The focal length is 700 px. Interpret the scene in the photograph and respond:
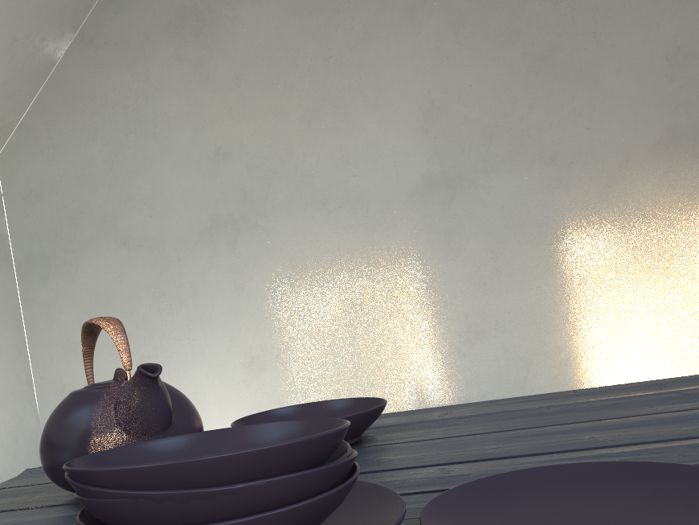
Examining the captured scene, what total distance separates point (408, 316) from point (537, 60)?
1.59 metres

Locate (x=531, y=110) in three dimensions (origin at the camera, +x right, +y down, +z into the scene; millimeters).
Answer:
(1010, -835, 4129)

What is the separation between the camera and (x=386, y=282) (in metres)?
4.17

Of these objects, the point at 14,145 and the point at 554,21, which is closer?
the point at 554,21

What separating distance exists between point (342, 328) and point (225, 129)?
1403 millimetres

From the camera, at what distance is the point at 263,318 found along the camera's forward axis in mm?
4246

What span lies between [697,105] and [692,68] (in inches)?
7.8

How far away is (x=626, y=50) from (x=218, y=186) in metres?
2.40

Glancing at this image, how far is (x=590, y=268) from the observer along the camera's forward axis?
4.04 metres

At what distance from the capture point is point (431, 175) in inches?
164

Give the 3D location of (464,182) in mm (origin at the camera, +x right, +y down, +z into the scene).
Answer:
(653, -446, 4148)

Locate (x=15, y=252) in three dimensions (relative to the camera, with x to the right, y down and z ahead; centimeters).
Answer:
(-220, -8, 447)

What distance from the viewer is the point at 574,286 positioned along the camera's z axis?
4.05 meters

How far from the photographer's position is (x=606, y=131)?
13.4ft

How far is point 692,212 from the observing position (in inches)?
157

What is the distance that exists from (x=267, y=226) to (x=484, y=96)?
1.45m

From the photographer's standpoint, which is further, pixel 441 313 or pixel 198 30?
pixel 198 30

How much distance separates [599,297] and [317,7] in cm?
231

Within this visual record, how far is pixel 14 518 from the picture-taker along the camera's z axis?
787 millimetres

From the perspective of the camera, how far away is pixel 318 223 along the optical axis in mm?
4236

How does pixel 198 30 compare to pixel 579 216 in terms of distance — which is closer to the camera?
pixel 579 216
